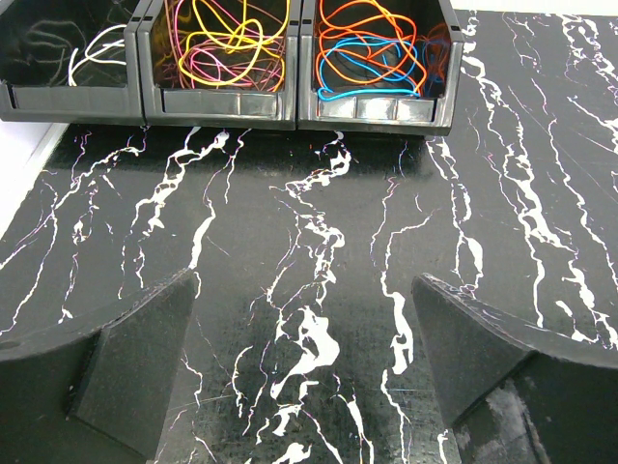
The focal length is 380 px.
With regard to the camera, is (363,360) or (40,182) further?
(40,182)

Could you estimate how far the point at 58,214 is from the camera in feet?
0.936

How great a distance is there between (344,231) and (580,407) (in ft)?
0.710

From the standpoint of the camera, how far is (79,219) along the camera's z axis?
283mm

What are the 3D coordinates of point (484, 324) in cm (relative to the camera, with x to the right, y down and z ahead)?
(4.4, 2.3, 9.5)

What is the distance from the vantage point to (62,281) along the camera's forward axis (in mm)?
255

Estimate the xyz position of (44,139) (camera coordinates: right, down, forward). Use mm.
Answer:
(-233, -84, 327)

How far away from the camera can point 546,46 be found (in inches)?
15.97

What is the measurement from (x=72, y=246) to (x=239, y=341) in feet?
0.475

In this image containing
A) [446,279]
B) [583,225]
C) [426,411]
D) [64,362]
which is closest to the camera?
[64,362]

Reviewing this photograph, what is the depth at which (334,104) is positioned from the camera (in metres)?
0.286

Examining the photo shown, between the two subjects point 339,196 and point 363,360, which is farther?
point 339,196

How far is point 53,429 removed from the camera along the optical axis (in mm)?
74

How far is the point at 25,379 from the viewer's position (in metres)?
0.067

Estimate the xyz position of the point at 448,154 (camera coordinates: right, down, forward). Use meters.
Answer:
(0.117, -0.069, 0.318)

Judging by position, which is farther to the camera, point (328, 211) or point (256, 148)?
point (256, 148)

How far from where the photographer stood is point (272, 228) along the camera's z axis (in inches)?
10.95

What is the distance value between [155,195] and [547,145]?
333 mm

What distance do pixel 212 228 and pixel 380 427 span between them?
0.173 m

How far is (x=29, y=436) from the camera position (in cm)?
6.8

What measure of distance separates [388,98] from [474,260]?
13.5 cm

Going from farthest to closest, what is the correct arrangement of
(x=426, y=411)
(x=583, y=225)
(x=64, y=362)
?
1. (x=583, y=225)
2. (x=426, y=411)
3. (x=64, y=362)

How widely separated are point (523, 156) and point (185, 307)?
0.303m
